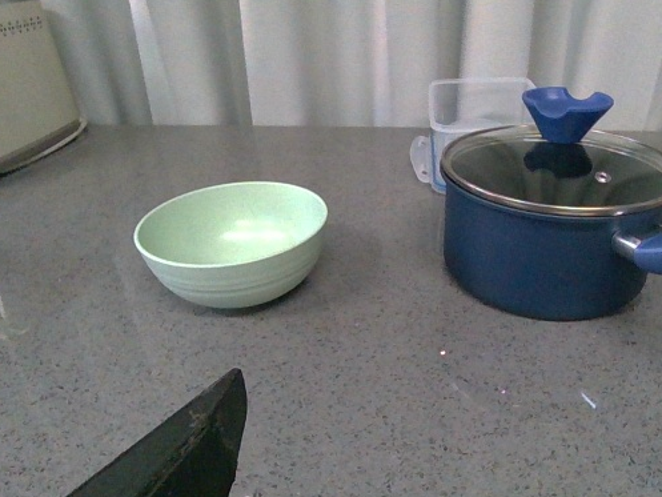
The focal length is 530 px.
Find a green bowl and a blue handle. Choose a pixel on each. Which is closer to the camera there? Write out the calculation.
Green bowl: pixel (231, 244), depth ≈ 42.7 cm
Blue handle: pixel (562, 117), depth ≈ 34.6 cm
Compare the depths: 34.6 < 42.7
Closer to the camera: blue handle
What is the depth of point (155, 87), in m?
0.74
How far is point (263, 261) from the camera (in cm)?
33.1
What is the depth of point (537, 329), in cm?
35.7
